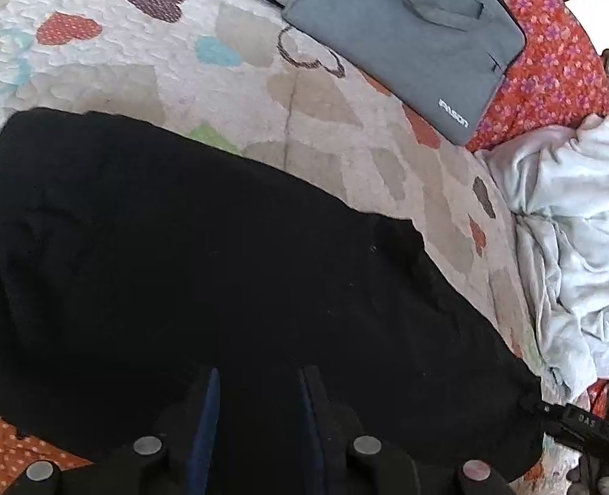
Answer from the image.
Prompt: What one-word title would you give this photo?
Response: Laundry

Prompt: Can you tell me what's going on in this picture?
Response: A robot gripper hovers over a black piece of fabric spread on a patterned bedcover, with a grey bag, a pale crumpled cloth and red floral fabric nearby.

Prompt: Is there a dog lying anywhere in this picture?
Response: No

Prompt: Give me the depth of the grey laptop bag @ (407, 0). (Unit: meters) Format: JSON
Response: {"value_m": 0.437}

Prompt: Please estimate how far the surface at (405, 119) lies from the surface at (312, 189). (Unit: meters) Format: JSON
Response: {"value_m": 0.319}

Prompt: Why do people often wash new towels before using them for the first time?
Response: Washing removes leftover finishes and loose dye, which helps the towels absorb water better.

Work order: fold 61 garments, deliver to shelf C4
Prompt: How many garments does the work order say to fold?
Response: The work order says to fold 61 garments.

